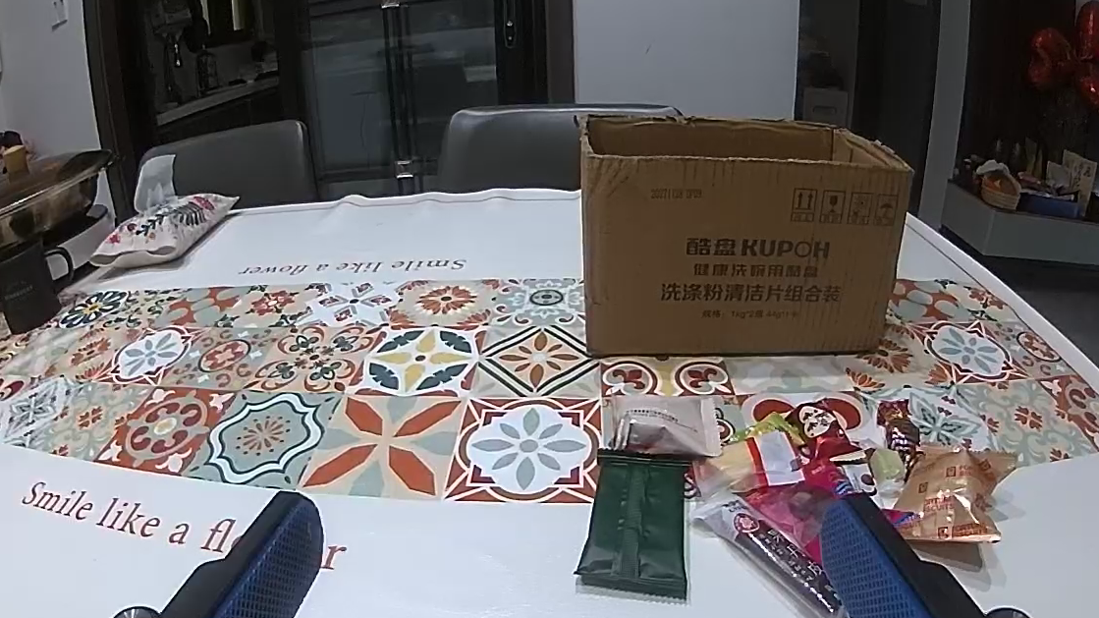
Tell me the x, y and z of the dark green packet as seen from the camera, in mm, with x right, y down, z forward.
31, 106, 276
